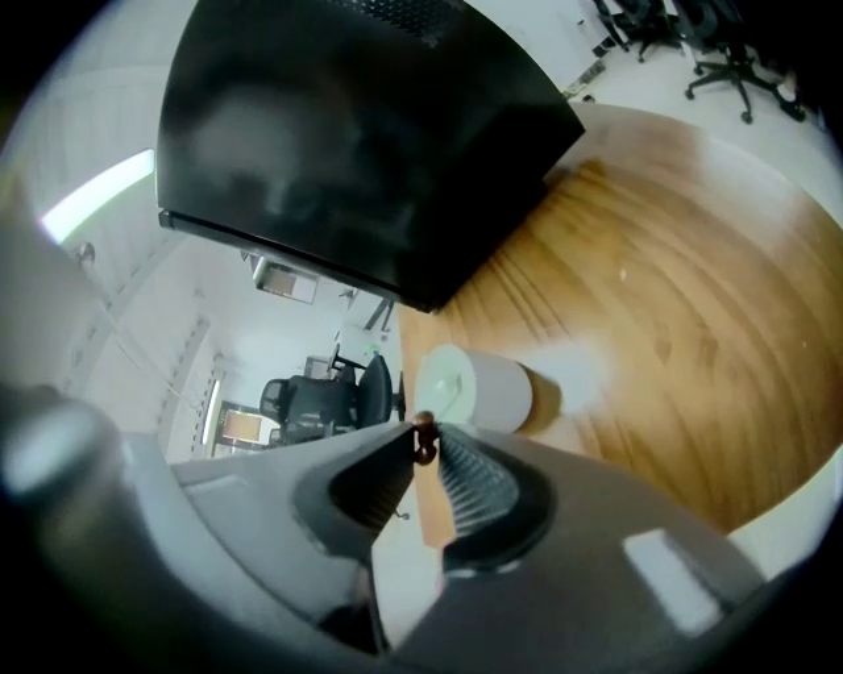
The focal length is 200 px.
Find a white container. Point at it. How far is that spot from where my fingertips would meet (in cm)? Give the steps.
Where the fingertips would meet: at (411, 422), depth ≈ 10.7 cm
White container: at (478, 388), depth ≈ 13.9 cm
Ahead = object depth - fingertip depth = 13.9 - 10.7 = 3.2 cm
Right of the fingertips ≈ 4.7 cm
Down from the fingertips ≈ -0.9 cm
Total distance = √(ahead² + right² + down²) = √(3.2² + 4.7² + (-0.9)²) = 5.8 cm
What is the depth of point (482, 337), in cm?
26.1
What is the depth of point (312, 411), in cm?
129.0
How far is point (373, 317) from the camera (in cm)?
291.7
